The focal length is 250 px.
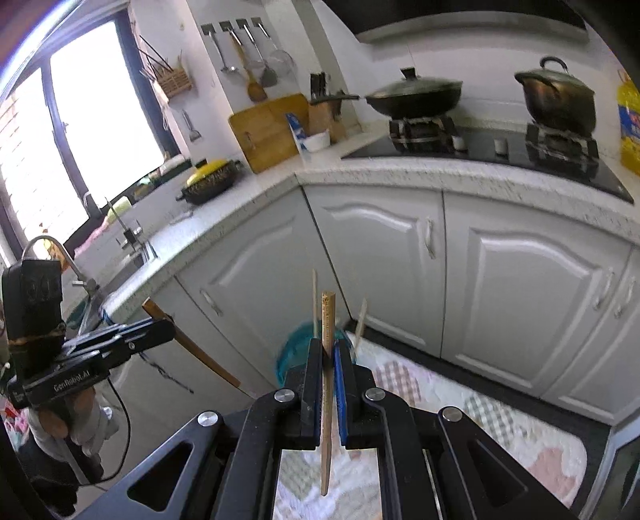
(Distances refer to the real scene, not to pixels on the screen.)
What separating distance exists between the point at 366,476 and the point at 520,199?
51.3 cm

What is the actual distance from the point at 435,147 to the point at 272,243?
53.5 centimetres

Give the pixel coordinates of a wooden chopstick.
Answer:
[326, 384]

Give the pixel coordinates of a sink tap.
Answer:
(69, 258)

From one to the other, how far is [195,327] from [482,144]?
2.953 ft

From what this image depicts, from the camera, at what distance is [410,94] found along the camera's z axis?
475 mm

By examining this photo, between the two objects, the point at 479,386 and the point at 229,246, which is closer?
the point at 229,246

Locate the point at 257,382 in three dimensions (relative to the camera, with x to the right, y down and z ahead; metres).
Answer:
(-0.244, 0.364, 0.842)

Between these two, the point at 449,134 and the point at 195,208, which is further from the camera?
the point at 195,208

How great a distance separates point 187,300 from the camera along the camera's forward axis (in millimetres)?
586

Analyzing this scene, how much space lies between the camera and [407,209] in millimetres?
529

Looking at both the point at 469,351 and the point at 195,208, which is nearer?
the point at 469,351

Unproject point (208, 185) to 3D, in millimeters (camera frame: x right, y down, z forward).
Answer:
(-429, -368, 802)

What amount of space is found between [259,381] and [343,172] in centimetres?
75.7

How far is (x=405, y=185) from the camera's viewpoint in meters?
0.469

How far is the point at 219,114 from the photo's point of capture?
809mm

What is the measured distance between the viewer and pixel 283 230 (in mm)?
747

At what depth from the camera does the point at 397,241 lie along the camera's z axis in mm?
628

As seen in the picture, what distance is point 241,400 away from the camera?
802 millimetres
